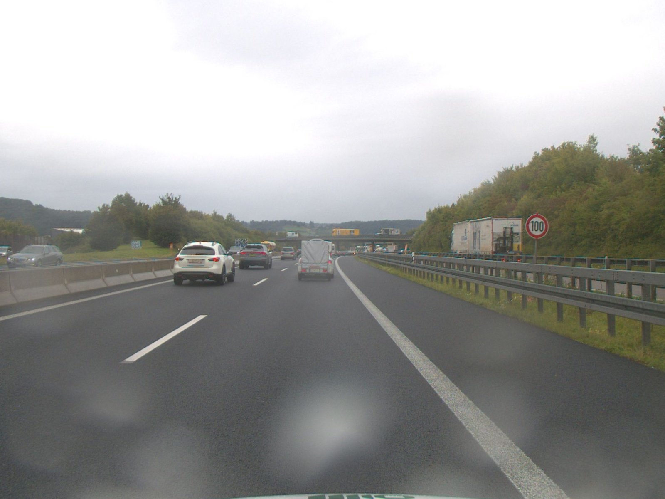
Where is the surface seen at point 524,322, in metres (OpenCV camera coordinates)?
(4.09, 1.47, 14.33)

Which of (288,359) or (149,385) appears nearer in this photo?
(149,385)

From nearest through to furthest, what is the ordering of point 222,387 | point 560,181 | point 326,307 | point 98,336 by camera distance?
point 222,387, point 98,336, point 326,307, point 560,181

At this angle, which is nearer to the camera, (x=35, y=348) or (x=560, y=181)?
(x=35, y=348)

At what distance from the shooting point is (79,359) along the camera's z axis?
29.5 ft

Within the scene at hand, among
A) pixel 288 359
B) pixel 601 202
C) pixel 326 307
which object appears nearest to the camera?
pixel 288 359

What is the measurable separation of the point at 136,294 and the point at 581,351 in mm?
14572

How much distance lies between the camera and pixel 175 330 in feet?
40.0

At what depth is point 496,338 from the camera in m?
11.7

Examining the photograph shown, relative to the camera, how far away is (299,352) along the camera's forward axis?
9863 millimetres

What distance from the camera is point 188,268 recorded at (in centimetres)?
2513

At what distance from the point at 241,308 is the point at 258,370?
27.9 feet

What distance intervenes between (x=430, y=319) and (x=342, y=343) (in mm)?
4244

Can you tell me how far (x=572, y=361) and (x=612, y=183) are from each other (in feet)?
167

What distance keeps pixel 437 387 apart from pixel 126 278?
20569 mm

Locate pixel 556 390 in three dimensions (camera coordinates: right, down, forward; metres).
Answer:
(2.45, 1.47, 7.39)

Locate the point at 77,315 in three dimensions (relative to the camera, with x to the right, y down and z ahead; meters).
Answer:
(-5.45, 1.35, 14.29)

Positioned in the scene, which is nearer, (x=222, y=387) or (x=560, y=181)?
(x=222, y=387)

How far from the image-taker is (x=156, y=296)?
2031 centimetres

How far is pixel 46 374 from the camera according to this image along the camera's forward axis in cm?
790

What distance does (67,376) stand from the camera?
7829 mm

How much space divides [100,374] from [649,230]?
148 ft

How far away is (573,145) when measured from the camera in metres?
77.8
